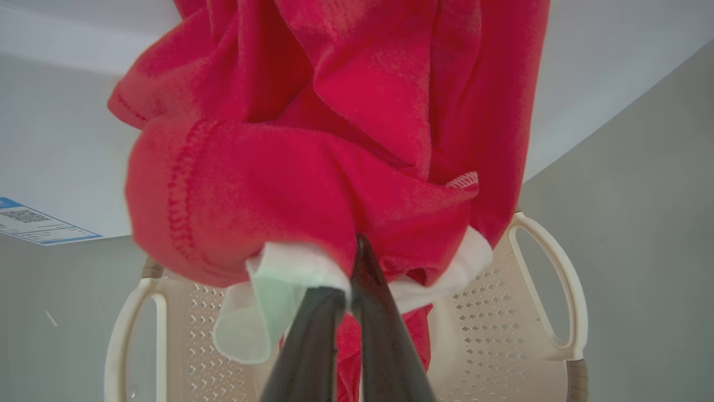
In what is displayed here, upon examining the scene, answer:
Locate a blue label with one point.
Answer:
(33, 220)

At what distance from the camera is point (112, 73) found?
0.16 m

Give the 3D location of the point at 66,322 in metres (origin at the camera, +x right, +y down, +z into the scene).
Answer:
(-0.297, 0.110, 0.263)

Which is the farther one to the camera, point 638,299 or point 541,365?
point 638,299

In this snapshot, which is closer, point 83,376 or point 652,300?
point 83,376

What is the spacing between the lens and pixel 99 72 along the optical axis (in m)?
0.15

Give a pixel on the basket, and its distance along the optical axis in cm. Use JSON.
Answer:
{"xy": [549, 279], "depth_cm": 38.3}

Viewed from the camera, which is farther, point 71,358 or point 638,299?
point 638,299

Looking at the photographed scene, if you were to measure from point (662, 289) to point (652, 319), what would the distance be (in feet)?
0.20

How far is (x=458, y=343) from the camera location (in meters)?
0.28

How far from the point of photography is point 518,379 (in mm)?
211

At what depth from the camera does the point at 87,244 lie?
0.29 m

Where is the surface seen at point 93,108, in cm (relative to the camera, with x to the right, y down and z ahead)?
(-18.7, -7.5, 18.4)

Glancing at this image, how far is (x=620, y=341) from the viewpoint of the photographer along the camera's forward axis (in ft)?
1.22

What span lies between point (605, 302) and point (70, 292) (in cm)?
68.0

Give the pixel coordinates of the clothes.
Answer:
[334, 139]

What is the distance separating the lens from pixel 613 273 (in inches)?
16.03

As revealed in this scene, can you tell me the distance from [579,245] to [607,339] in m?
0.14

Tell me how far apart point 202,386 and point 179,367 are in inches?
1.42

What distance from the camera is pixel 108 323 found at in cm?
27.1
